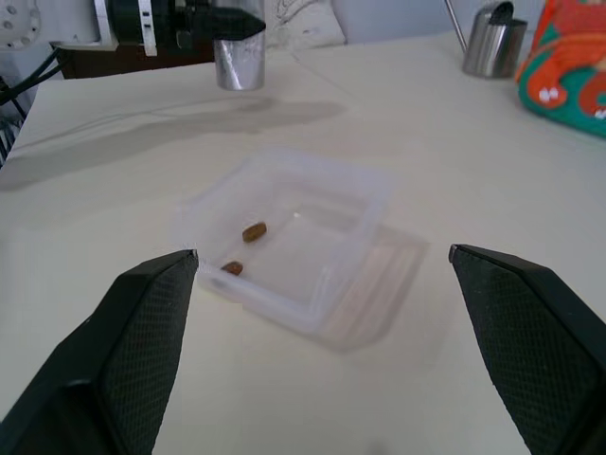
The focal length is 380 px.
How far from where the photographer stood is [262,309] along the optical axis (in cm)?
23.3

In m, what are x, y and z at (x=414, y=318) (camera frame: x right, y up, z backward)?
(0.072, -0.057, -0.228)

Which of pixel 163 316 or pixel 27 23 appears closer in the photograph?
pixel 163 316

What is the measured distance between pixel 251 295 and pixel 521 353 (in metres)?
0.182

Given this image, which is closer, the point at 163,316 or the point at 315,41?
the point at 163,316

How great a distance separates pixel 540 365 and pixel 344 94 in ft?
1.693

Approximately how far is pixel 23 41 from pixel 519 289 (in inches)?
15.30

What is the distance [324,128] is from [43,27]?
282 mm

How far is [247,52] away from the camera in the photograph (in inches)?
14.94

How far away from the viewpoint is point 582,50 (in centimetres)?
41.4

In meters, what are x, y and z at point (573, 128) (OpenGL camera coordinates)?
(0.328, 0.113, -0.440)

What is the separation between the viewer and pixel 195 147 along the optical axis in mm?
409

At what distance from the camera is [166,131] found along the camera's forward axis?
444mm

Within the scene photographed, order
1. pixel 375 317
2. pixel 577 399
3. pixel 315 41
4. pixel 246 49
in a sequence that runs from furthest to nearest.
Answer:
pixel 315 41, pixel 246 49, pixel 375 317, pixel 577 399

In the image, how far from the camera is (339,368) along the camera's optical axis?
0.202 meters

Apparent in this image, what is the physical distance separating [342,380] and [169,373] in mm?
136

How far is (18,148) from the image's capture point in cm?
41.6

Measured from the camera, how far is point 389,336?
0.218m

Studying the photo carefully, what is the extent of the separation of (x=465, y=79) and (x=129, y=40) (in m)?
0.491

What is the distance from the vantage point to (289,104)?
0.504 m

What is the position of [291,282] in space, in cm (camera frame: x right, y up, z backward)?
(-0.4, -3.8, -24.8)

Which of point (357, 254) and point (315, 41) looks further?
point (315, 41)

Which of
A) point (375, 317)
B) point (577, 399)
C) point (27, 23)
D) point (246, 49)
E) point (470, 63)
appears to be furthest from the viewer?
point (470, 63)
